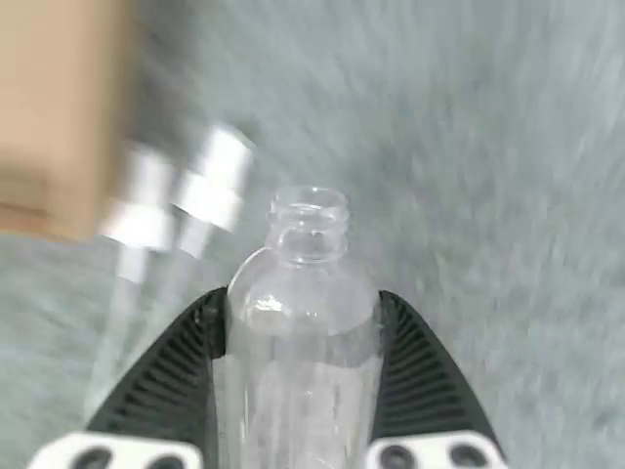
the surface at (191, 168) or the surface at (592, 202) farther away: the surface at (592, 202)
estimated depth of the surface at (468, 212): 221 millimetres
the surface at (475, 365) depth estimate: 239 millimetres
